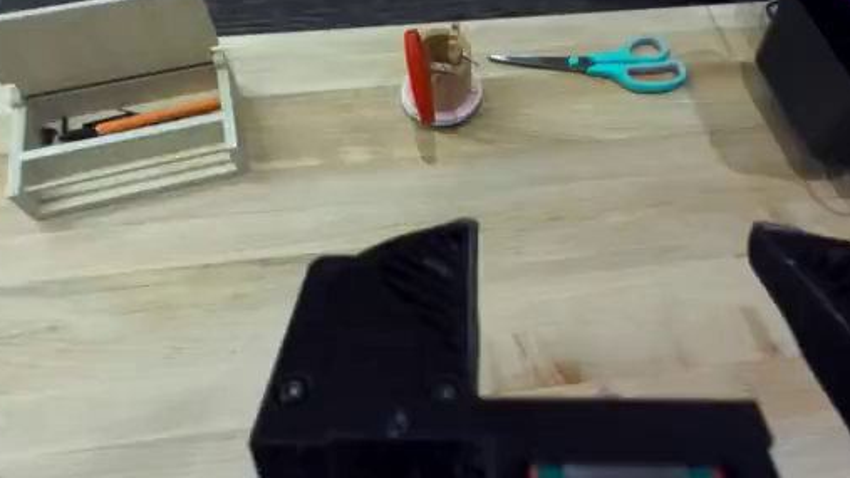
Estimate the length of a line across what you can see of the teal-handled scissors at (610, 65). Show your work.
Real size ~ 17.2 cm
Endpoints: (522, 65), (684, 65)
Size in pixels = 684 - 522 = 162 px
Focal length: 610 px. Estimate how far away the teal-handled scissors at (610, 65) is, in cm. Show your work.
Distance from the camera = focal length * real size / size in pixels = 610 * 17.2 / 162 = 64.8 cm
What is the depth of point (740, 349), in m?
0.496
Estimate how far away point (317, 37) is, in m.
0.663
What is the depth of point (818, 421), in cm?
46.9
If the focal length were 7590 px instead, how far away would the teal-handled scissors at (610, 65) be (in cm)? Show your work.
Distance from the camera = focal length * real size / size in pixels = 7590 * 17.2 / 162 = 805.9 cm
